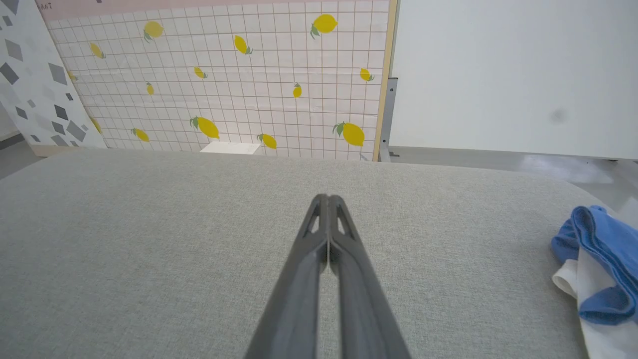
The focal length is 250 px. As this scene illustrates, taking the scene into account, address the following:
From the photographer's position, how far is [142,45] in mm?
843

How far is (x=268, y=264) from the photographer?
24.9 cm

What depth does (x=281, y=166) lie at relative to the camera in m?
0.425

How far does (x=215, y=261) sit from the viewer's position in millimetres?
253

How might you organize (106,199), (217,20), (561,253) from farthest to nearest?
(217,20), (106,199), (561,253)

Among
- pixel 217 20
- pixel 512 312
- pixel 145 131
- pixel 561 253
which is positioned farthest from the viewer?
pixel 145 131

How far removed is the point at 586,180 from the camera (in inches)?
40.56

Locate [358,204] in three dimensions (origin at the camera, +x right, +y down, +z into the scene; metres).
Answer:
(0.053, 0.034, 0.327)

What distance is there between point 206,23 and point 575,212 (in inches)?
38.74

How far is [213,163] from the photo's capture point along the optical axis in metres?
0.432

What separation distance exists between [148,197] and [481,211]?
456 mm

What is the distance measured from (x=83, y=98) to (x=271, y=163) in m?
1.123

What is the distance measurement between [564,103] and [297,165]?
1121 millimetres

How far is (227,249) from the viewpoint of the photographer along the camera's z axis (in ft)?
0.867

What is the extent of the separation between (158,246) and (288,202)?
0.157 m

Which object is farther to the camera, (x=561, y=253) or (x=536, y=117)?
(x=536, y=117)

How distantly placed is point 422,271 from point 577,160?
1298 mm

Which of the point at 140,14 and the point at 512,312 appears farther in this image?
the point at 140,14

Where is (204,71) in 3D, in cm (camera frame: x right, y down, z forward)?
(-41.0, -38.8, 87.0)

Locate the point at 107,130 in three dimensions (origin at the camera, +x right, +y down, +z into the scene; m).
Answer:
(-0.959, -0.222, 1.083)

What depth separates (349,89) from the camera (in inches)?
32.98

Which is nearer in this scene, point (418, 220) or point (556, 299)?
point (556, 299)

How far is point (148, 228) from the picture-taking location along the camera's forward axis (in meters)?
0.293
